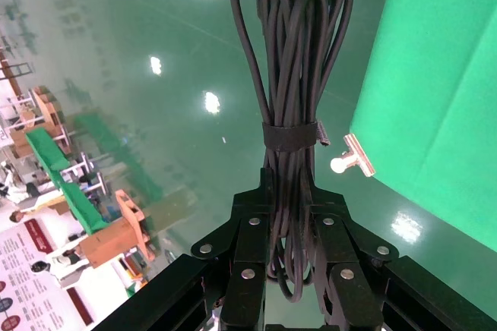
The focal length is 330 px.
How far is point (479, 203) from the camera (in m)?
0.425
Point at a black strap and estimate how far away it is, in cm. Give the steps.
Position in the image: (284, 139)
Edge pixels: (264, 137), (317, 136)
Size in pixels = √((317 − 264)² + (137 − 136)²) = 53 px
Real size ≈ 2.3 cm
Depth = focal length × real size ÷ size in pixels = 330 × 2.3 ÷ 53 = 14.3 cm
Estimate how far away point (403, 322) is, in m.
0.097
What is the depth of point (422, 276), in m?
0.095
